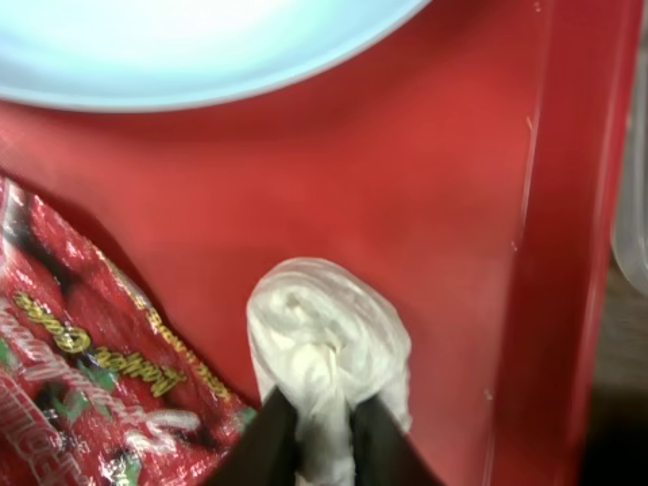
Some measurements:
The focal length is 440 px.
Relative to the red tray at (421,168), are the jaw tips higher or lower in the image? Lower.
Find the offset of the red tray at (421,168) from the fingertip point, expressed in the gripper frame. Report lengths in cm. 2.6 cm to the right / 4.1 cm up / 4.1 cm forward.
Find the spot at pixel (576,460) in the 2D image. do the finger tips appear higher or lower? Higher.
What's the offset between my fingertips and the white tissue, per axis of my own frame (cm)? 0.1 cm to the right / 1.3 cm up / 0.6 cm forward.
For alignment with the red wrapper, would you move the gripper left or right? Left.
